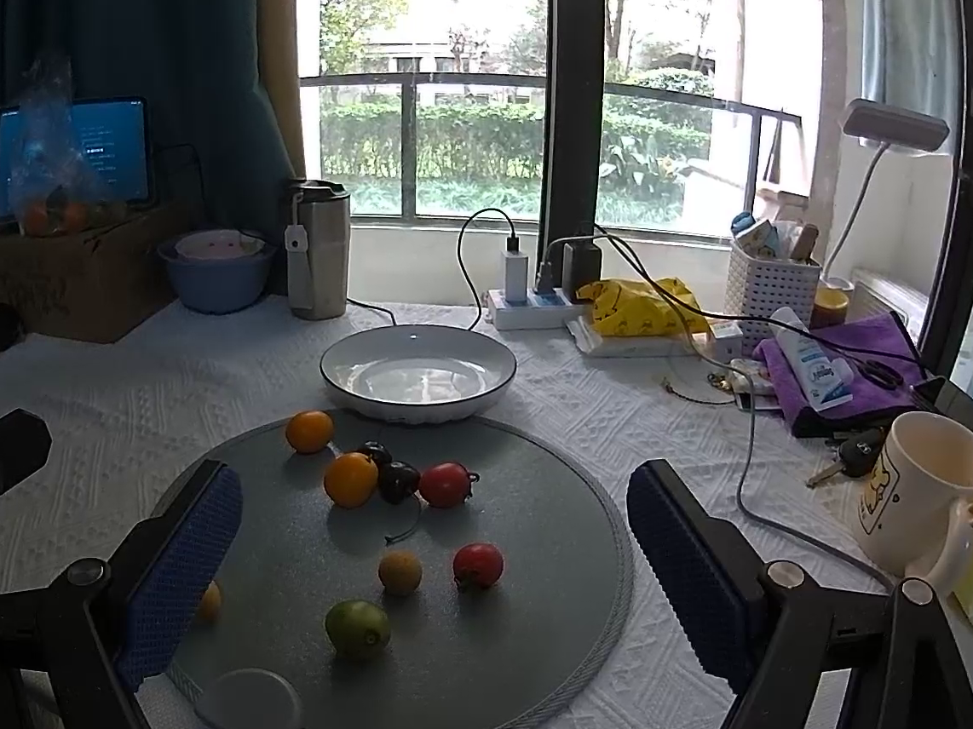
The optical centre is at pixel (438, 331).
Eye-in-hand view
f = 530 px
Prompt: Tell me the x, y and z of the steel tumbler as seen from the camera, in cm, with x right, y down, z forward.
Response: [-13.5, -7.8, 60.6]

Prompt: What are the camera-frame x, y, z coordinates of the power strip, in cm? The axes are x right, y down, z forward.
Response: [11.8, -1.3, 62.2]

